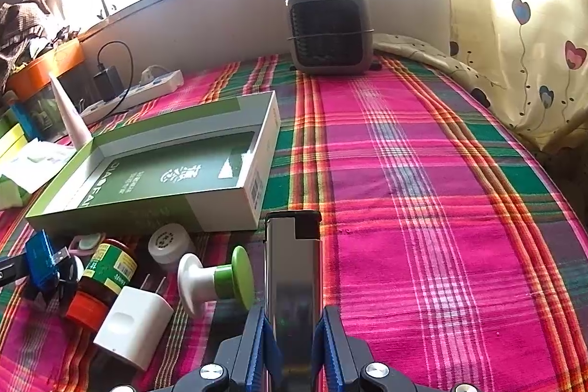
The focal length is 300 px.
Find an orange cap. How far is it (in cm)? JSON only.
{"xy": [87, 311], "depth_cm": 13.6}
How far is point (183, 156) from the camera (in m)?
0.272
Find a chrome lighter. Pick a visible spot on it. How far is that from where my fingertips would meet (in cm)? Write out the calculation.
Where the fingertips would meet: pixel (292, 321), depth ≈ 12.9 cm
Chrome lighter: pixel (293, 297), depth ≈ 10.7 cm
Forward = object depth - fingertip depth = 10.7 - 12.9 = -2.2 cm
Right of the fingertips ≈ 0.0 cm
Down from the fingertips ≈ -1.5 cm
Total distance = √(forward² + right² + down²) = √((-2.2)² + 0.0² + (-1.5)²) = 2.7 cm
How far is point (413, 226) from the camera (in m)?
0.169
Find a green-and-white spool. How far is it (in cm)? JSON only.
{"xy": [220, 283], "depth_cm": 13.6}
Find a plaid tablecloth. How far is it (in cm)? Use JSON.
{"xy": [436, 206], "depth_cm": 17.7}
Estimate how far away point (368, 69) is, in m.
0.380
